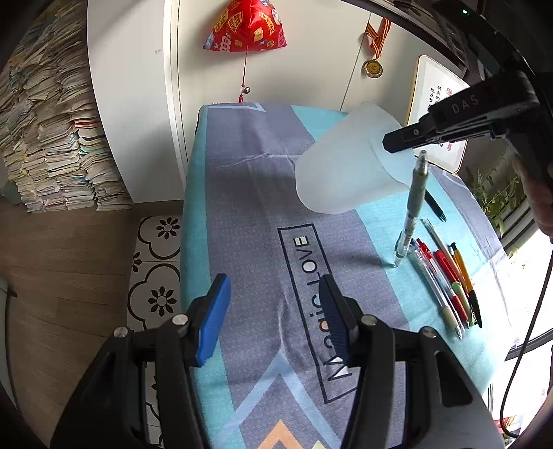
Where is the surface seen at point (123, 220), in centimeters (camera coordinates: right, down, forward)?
(-66.7, -2.2, 73.9)

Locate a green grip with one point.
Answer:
[411,207]

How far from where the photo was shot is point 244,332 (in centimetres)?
14.3

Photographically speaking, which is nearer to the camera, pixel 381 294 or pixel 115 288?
pixel 381 294

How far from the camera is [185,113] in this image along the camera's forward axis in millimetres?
543

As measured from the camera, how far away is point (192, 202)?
206 millimetres

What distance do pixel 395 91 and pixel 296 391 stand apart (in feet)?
2.780

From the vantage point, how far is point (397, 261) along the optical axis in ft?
0.629

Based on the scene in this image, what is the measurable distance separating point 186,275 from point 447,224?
36.5cm

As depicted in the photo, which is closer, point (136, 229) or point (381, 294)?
point (381, 294)

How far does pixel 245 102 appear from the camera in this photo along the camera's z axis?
37.0 centimetres

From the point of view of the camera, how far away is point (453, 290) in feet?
0.597

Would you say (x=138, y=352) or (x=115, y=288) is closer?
(x=138, y=352)

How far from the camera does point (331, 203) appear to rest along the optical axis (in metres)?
0.191

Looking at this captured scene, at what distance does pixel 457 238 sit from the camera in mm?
245

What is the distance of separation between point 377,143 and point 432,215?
203 mm

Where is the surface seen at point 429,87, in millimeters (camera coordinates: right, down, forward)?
(319, -292, 288)

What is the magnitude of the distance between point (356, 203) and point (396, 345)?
138 millimetres
